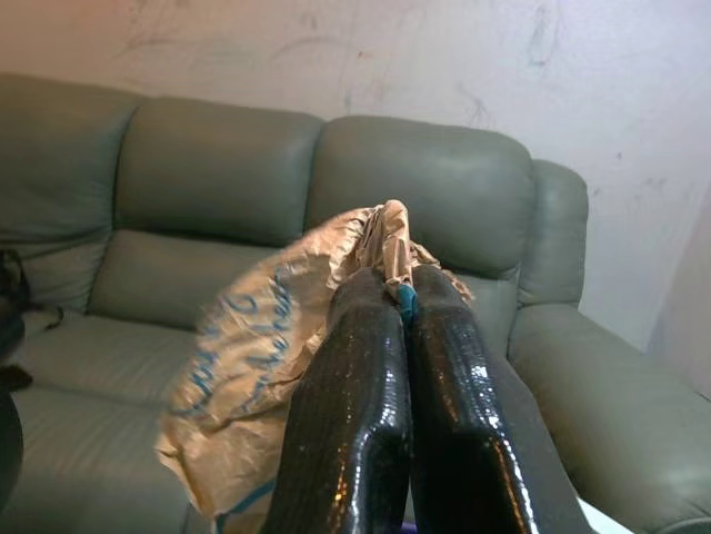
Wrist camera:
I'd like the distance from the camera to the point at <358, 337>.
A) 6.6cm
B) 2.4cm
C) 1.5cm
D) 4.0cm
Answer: A
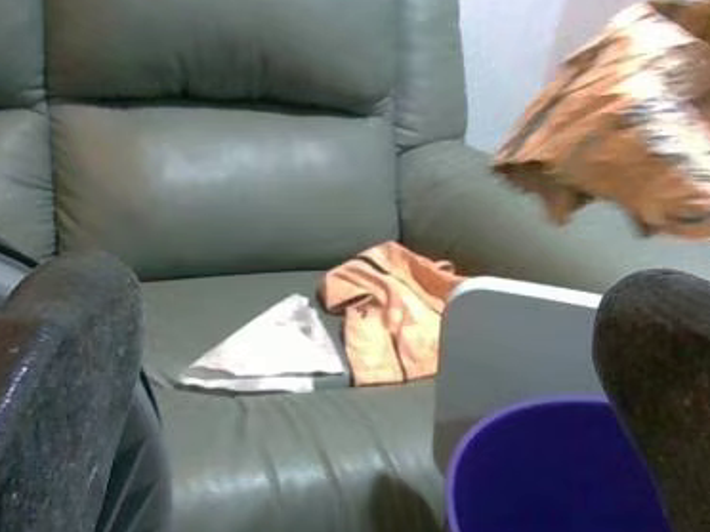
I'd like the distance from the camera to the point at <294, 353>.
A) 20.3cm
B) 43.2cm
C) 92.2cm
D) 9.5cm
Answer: C
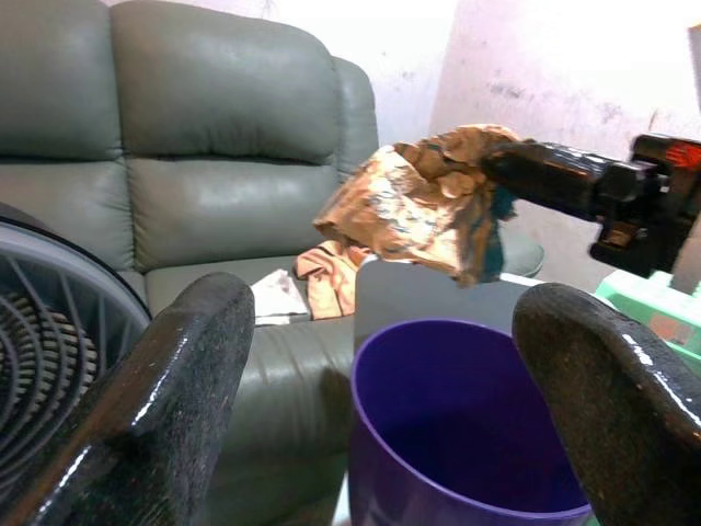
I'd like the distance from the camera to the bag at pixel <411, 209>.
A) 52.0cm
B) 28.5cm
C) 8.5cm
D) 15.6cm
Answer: B
